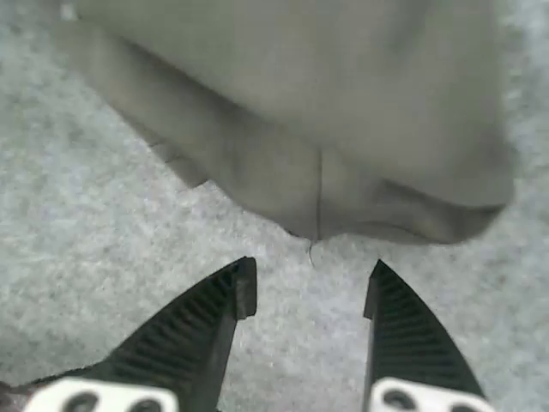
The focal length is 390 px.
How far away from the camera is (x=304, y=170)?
13.4cm

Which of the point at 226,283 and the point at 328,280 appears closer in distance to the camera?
the point at 226,283

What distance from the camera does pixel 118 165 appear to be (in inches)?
5.55

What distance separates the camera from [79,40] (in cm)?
12.3

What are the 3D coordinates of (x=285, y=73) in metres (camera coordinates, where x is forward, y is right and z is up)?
(0.120, 0.001, 0.041)

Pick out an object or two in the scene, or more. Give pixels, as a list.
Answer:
- shirt [317, 129]

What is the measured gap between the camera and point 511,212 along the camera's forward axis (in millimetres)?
145

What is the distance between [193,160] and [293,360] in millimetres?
106

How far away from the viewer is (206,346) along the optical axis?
0.091 meters

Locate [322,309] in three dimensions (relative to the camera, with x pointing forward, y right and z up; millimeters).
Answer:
(168, 17, -45)

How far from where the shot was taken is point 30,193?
0.146 metres

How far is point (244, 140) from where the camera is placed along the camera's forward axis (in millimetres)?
135

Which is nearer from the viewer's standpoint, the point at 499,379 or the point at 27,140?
the point at 27,140

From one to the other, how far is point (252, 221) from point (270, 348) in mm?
67

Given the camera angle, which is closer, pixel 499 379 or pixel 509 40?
pixel 509 40

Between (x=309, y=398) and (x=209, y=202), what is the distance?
0.115 meters

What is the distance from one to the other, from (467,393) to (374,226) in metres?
0.078

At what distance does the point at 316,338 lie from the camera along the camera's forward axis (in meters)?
0.175
